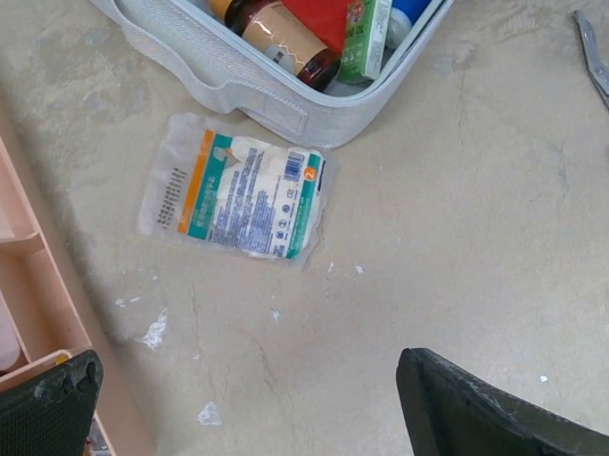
Please estimate the fingertips' distance from the brown bottle.
[A] 55 cm
[B] 120 cm
[C] 11 cm
[D] 25 cm
D
How much farther forward along the tool axis is the red first-aid pouch than the fingertips?
[A] 51 cm
[B] 30 cm
B
lateral offset of the red first-aid pouch from the gripper fingers?
[A] 4 cm right
[B] 4 cm left
A
